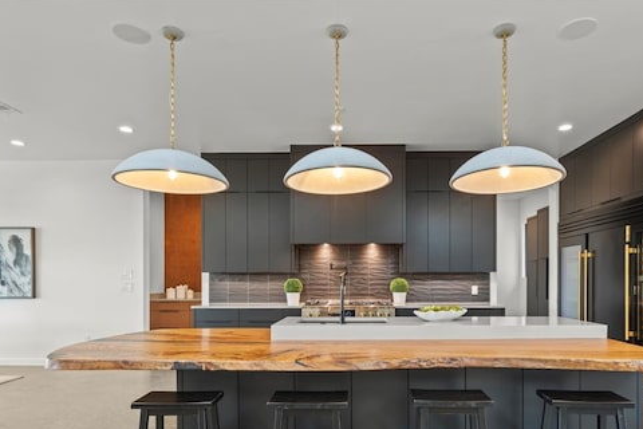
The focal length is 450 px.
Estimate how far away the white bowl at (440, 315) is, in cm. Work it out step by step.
Opposite edges: (413, 313), (466, 312)
Physical size ~ 34.5 cm
Apparent size = sqrt((466 - 413)**2 + (313 - 312)**2) = 53 px
Depth = focal length * physical size / apparent size = 450 * 34.5 / 53 = 292.9 cm
